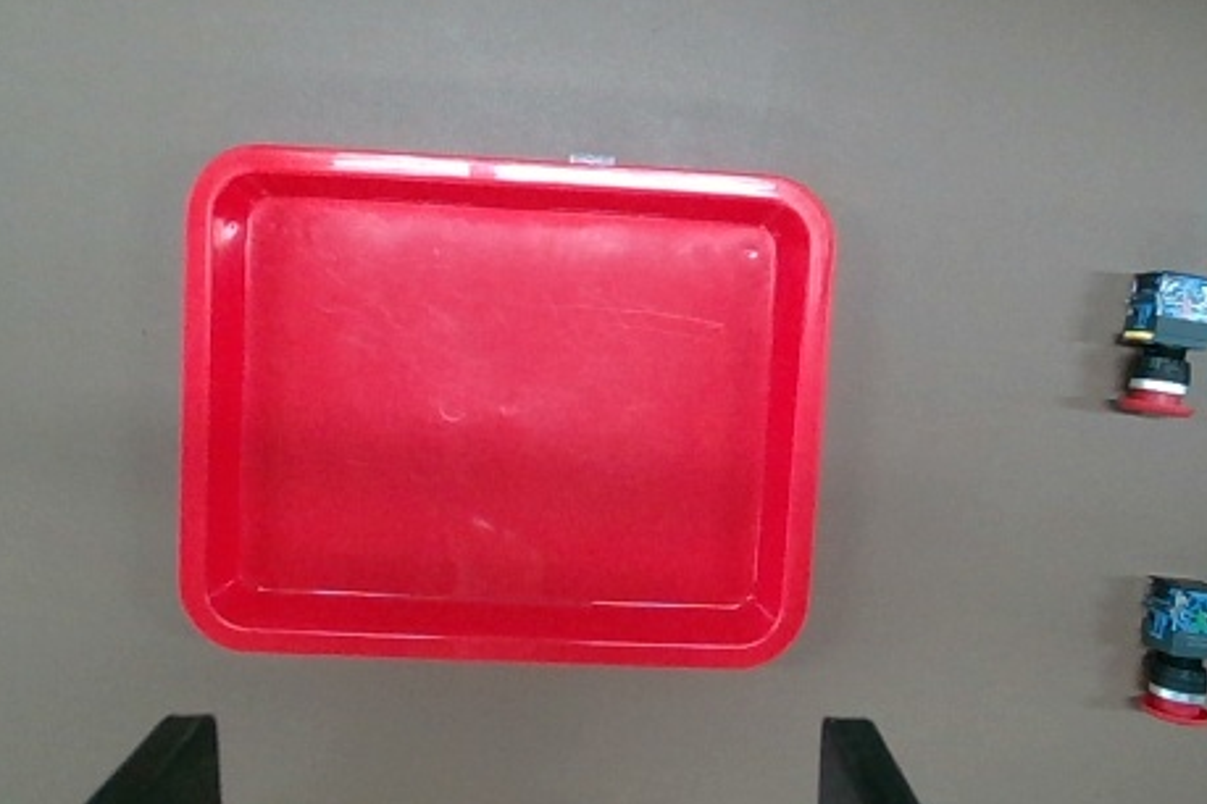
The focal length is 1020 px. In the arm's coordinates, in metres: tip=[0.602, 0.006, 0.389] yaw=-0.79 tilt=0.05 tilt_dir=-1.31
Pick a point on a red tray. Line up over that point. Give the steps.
Red tray: at (506, 398)
Spot straight below the gripper: (535, 387)
Offset right in the picture ≈ -0.016 m
Offset up in the picture ≈ -0.005 m
Picture right, in the arm's axes = (cos(yaw), sin(yaw)) = (cos(-0.79), sin(-0.79)) = (0.704, -0.710)
Picture up, in the arm's axes = (-sin(yaw), cos(yaw)) = (0.710, 0.704)
Move = offset right × picture right + offset up × picture up = -0.016 × (0.704, -0.710) + (-0.005) × (0.710, 0.704) = (-0.015, 0.008) m
Target = tip + move = (0.602, 0.006) + (-0.015, 0.008) = (0.587, 0.014) m
Length of the move = √((-0.015)² + 0.008²) = 0.017 m
Lined up before moving (within 0.02 m)? 0.017 < 0.02, so yes
